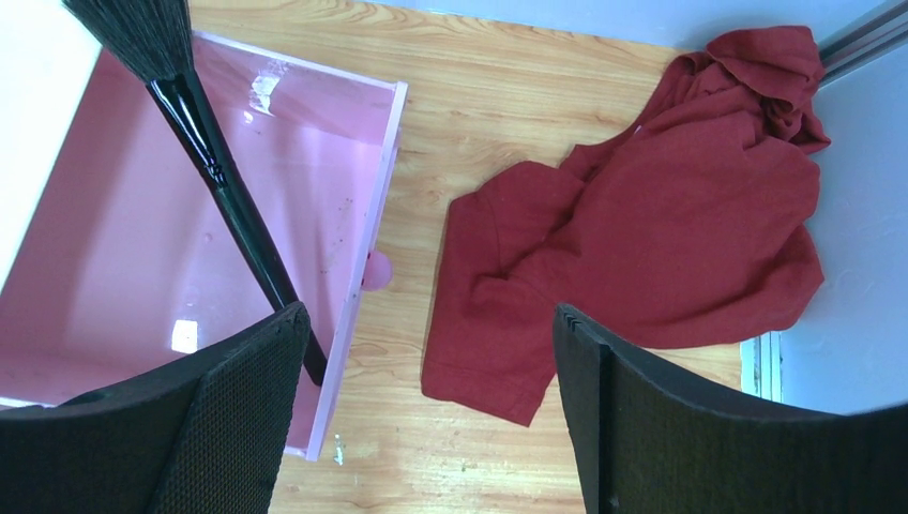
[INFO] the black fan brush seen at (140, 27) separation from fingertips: 14.6 cm
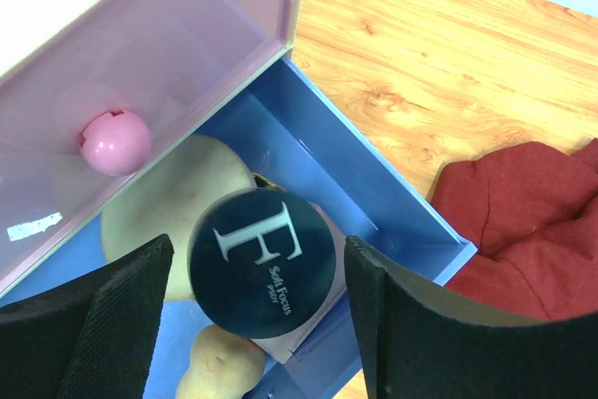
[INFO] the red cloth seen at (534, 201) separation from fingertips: 26.9 cm
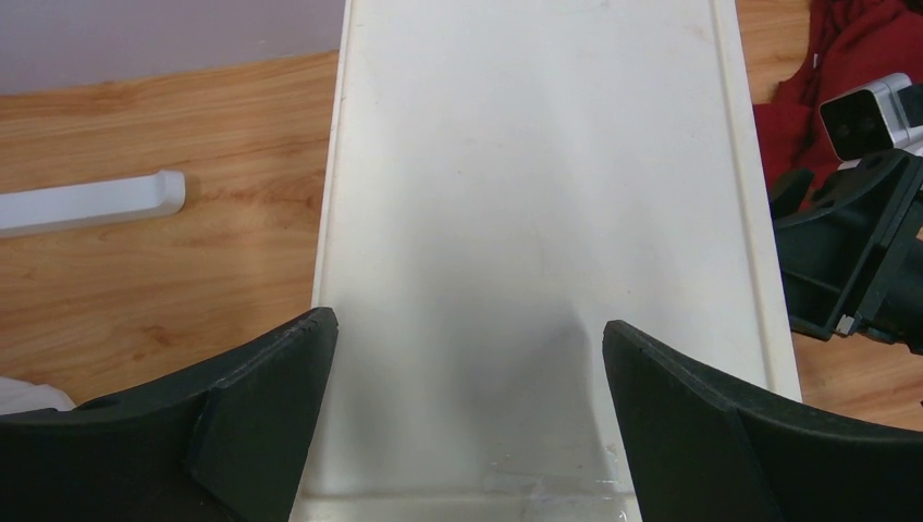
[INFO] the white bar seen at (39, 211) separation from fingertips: 40.3 cm
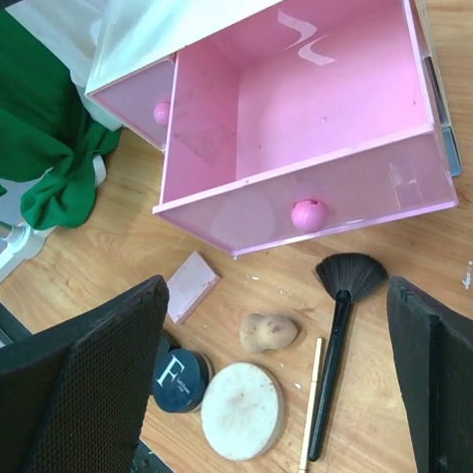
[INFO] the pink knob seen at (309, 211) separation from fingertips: 8.3 cm
